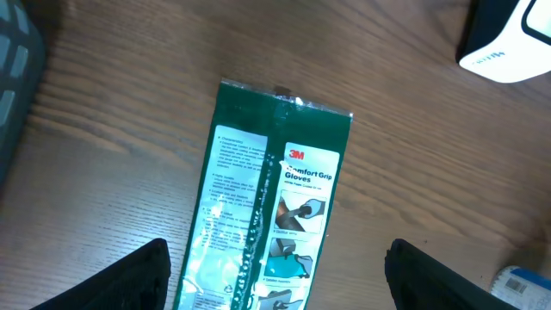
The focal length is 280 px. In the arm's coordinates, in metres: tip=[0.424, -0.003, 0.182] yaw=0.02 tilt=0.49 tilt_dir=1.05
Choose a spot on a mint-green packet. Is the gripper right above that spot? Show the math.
Mint-green packet: pixel (278, 137)
Where the gripper would land: (227, 182)
Error right in the image ≈ 0.049 m
Error up in the image ≈ 0.043 m
Image right, in the arm's axes = (cos(yaw), sin(yaw)) = (cos(0.02), sin(0.02)) = (1.000, 0.020)
Image up, in the arm's axes = (-sin(yaw), cos(yaw)) = (-0.020, 1.000)
Move = error right * image right + error up * image up = 0.049 * (1.000, 0.020) + 0.043 * (-0.020, 1.000) = (0.048, 0.044) m
New position = tip + move = (0.424, -0.003) + (0.048, 0.044) = (0.472, 0.041) m
Length of the move = sqrt(0.048^2 + 0.044^2) = 0.065 m
Lined up (within 0.02 m)? 0.065 >= 0.02, so no
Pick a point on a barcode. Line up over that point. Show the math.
Barcode: pixel (513, 284)
Where the gripper would land: (227, 182)
Error right in the image ≈ 0.363 m
Error up in the image ≈ -0.141 m
Image right, in the arm's axes = (cos(yaw), sin(yaw)) = (cos(0.02), sin(0.02)) = (1.000, 0.020)
Image up, in the arm's axes = (-sin(yaw), cos(yaw)) = (-0.020, 1.000)
Move = error right * image right + error up * image up = 0.363 * (1.000, 0.020) + (-0.141) * (-0.020, 1.000) = (0.366, -0.134) m
New position = tip + move = (0.424, -0.003) + (0.366, -0.134) = (0.790, -0.137) m
Length of the move = sqrt(0.366^2 + (-0.134)^2) = 0.390 m
Lined up before moving (within 0.02 m)? 0.390 >= 0.02, so no
